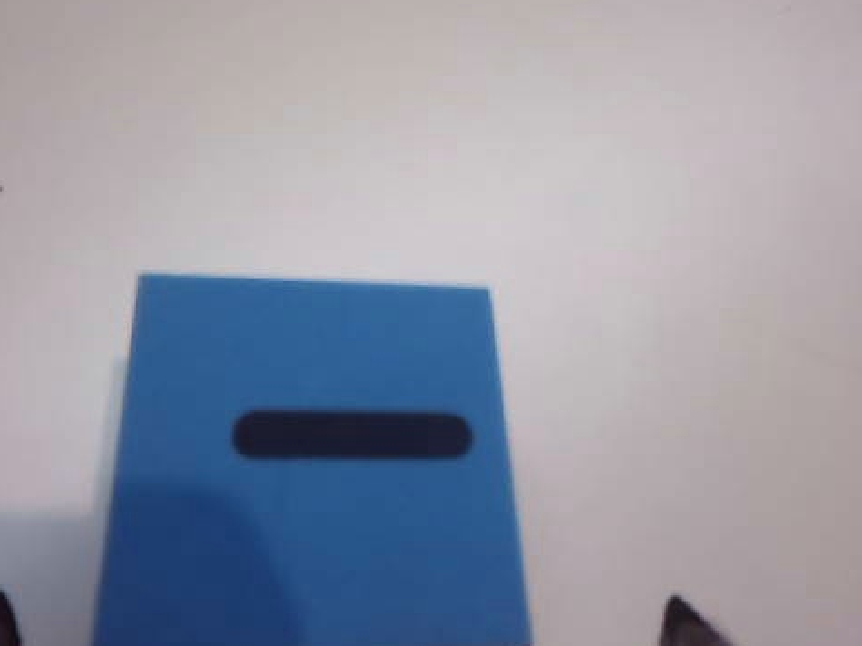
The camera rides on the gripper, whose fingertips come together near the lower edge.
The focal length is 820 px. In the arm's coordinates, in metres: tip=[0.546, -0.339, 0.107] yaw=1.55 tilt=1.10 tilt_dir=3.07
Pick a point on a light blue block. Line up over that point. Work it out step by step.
Light blue block: pixel (309, 474)
Where the gripper would land: (333, 628)
Offset right in the picture ≈ -0.004 m
Offset up in the picture ≈ 0.018 m
Picture right, in the arm's axes = (cos(yaw), sin(yaw)) = (cos(1.55), sin(1.55)) = (0.021, 1.000)
Picture up, in the arm's axes = (-sin(yaw), cos(yaw)) = (-1.000, 0.021)
Move = offset right × picture right + offset up × picture up = -0.004 × (0.021, 1.000) + 0.018 × (-1.000, 0.021) = (-0.018, -0.004) m
Goal = tip + move = (0.546, -0.339) + (-0.018, -0.004) = (0.528, -0.343) m
Distance to move = √((-0.018)² + (-0.004)²) = 0.018 m
Lined up before moving (within 0.02 m)? 0.018 < 0.02, so yes
